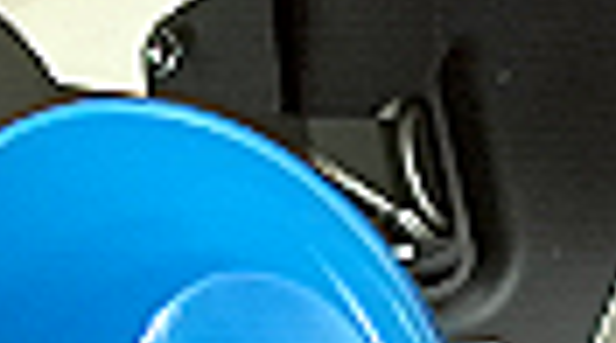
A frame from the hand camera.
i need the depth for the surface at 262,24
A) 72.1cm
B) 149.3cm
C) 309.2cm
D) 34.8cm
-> A
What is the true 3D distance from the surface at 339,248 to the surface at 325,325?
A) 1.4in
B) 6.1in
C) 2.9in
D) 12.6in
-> A
